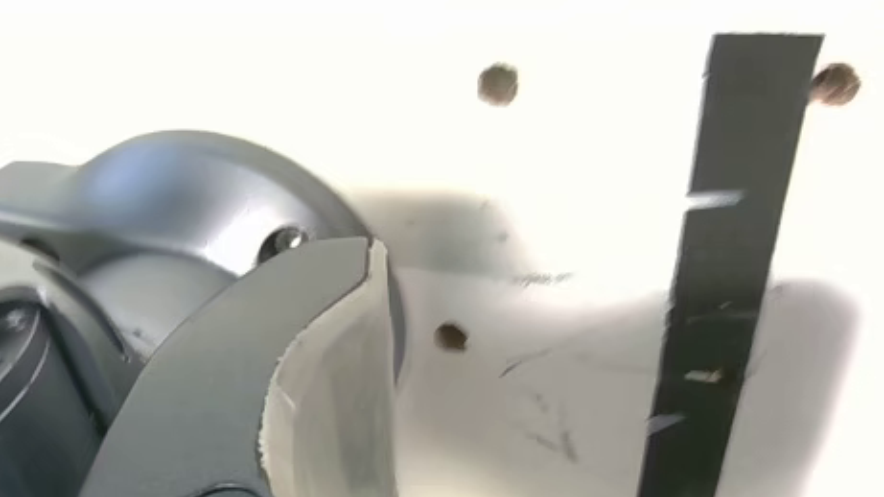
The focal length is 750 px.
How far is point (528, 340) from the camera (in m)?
0.195
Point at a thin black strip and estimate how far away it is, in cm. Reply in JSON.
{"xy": [756, 91], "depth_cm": 14.9}
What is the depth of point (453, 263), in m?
0.188
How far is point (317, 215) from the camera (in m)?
0.180
